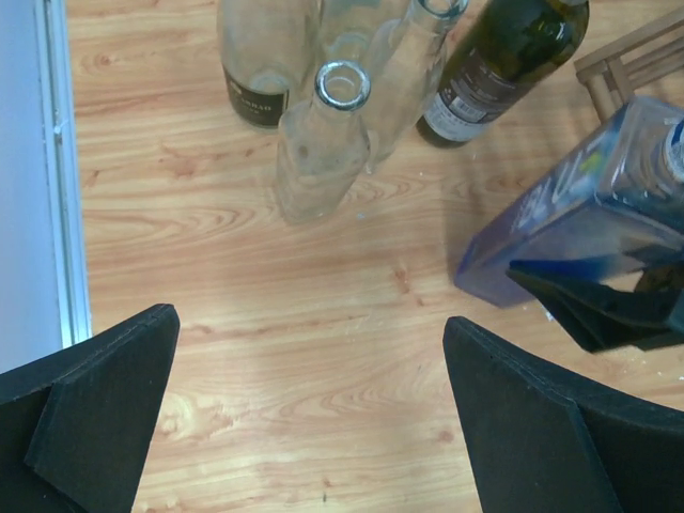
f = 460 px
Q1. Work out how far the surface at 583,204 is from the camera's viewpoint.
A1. It's roughly 24.3 centimetres from the lens.

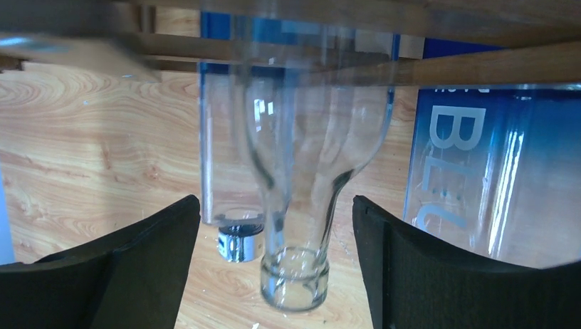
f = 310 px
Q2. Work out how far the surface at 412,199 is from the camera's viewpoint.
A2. It's roughly 16.4 centimetres from the lens.

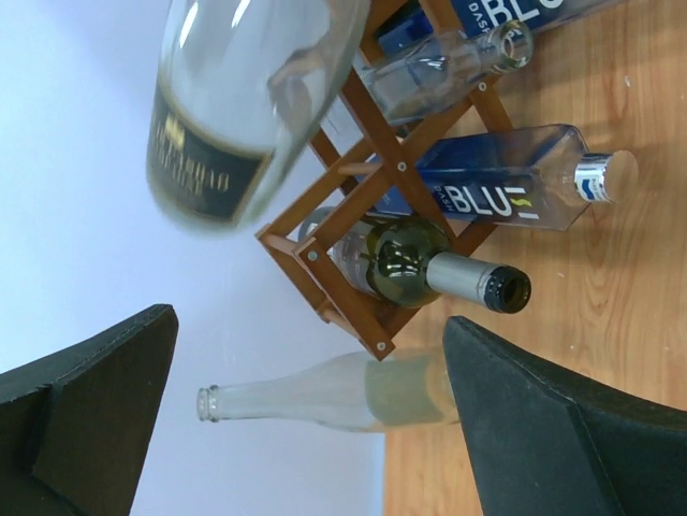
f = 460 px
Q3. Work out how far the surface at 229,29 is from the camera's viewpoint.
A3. It's roughly 18.3 centimetres from the lens.

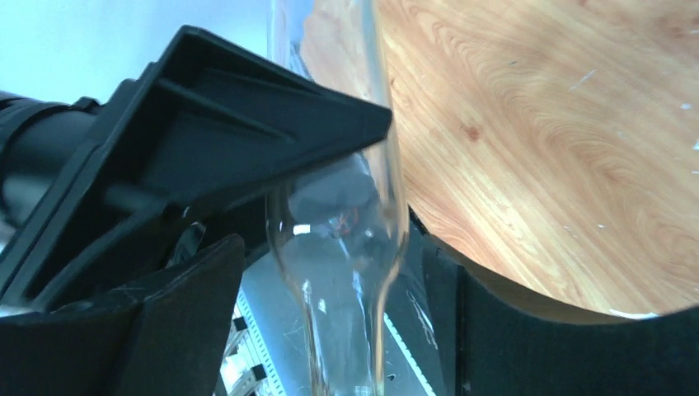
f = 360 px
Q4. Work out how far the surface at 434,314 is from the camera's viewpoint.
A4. It's roughly 12.5 centimetres from the lens.

